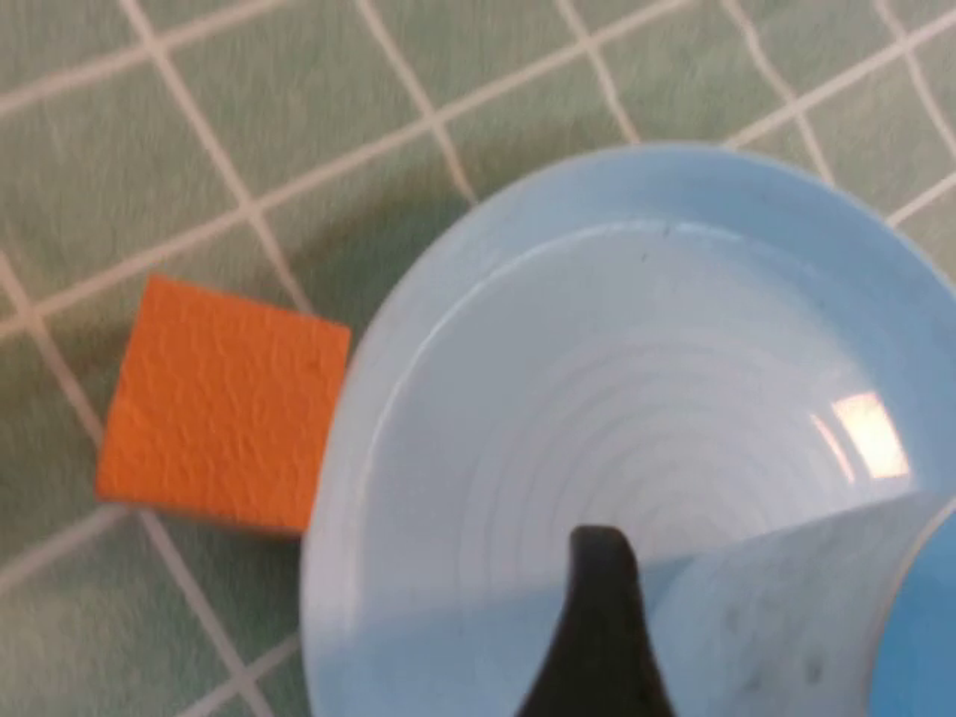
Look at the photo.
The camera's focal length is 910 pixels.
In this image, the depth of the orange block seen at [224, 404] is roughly 15.5 centimeters.
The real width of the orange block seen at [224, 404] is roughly 3.5 centimeters.
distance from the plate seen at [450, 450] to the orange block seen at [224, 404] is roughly 5.9 centimeters
